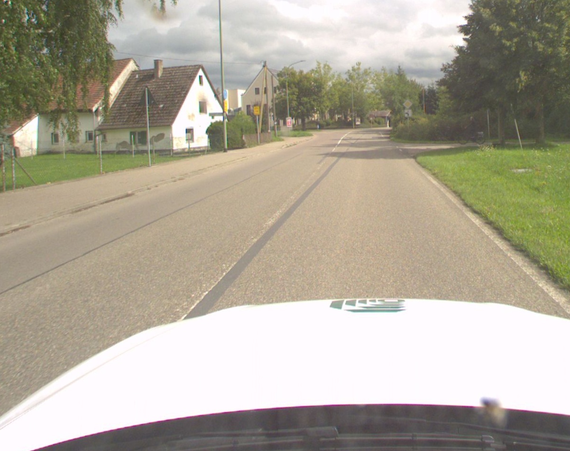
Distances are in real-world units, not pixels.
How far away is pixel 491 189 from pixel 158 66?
124ft

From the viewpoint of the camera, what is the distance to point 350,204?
884 centimetres

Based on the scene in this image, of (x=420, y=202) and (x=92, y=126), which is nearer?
(x=420, y=202)

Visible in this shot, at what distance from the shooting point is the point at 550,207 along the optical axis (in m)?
7.17

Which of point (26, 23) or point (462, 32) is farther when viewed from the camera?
point (462, 32)

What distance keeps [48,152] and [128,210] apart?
3833cm

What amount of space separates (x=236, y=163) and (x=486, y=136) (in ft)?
56.6

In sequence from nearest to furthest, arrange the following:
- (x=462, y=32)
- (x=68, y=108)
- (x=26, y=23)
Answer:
(x=26, y=23) < (x=68, y=108) < (x=462, y=32)

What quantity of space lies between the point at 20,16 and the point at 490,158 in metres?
13.3

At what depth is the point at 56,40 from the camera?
13.5 meters

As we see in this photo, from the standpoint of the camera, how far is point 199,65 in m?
40.3

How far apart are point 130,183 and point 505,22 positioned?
16.0 meters

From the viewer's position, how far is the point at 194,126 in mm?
40194

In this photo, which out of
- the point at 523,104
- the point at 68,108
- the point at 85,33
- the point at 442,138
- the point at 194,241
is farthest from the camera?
the point at 442,138

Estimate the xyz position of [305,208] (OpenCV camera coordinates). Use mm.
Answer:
(430, -334, 8820)

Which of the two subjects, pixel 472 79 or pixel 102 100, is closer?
pixel 102 100

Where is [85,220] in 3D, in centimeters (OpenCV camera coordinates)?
(-332, -16, 871)

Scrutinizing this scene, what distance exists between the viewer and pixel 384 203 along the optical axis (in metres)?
8.71

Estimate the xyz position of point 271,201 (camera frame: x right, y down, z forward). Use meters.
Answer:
(-0.24, -0.52, 9.78)

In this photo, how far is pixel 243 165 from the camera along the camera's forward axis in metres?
18.4

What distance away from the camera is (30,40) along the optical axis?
1019 cm

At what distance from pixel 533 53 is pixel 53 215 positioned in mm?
17896

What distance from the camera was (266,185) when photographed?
12.3m
